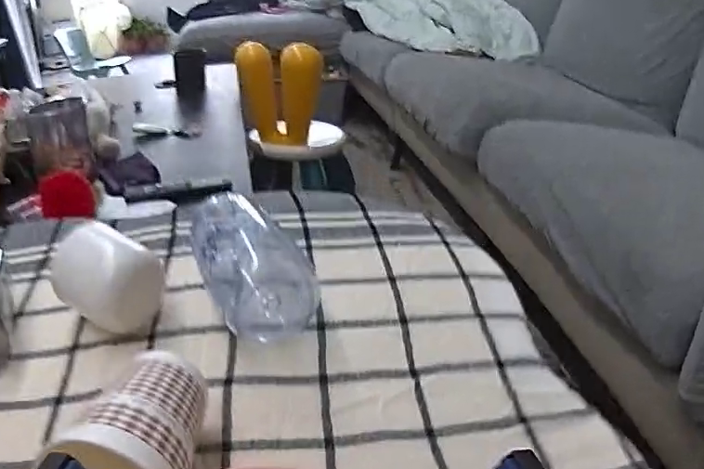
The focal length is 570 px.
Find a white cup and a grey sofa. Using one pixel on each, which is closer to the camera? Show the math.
White cup: pixel (110, 280), depth ≈ 37.8 cm
Grey sofa: pixel (700, 149), depth ≈ 106.1 cm
Comparison: 37.8 < 106.1
Closer: white cup
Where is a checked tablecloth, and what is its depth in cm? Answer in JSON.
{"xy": [449, 391], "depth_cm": 35.3}
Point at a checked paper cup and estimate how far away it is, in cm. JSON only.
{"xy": [134, 456], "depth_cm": 23.2}
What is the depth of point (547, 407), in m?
0.335
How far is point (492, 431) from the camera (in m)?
0.322
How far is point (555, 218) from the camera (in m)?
0.885
